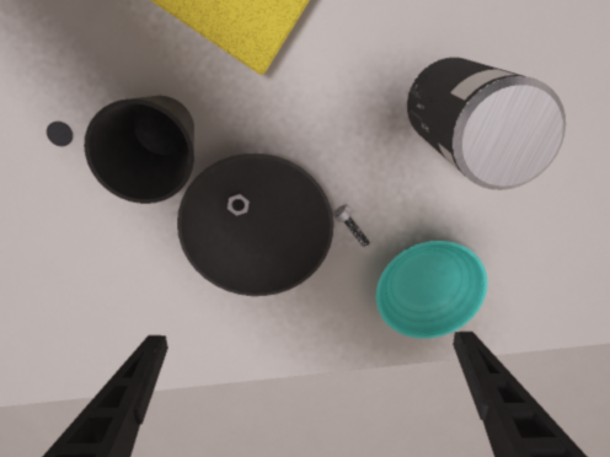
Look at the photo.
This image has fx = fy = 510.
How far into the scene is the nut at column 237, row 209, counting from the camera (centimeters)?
42.3 cm
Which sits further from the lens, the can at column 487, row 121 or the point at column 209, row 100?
The point at column 209, row 100
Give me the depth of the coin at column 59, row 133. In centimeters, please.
39.7 cm
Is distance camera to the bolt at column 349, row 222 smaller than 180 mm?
No
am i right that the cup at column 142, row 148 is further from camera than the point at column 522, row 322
No
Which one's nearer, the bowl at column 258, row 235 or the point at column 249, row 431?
The bowl at column 258, row 235
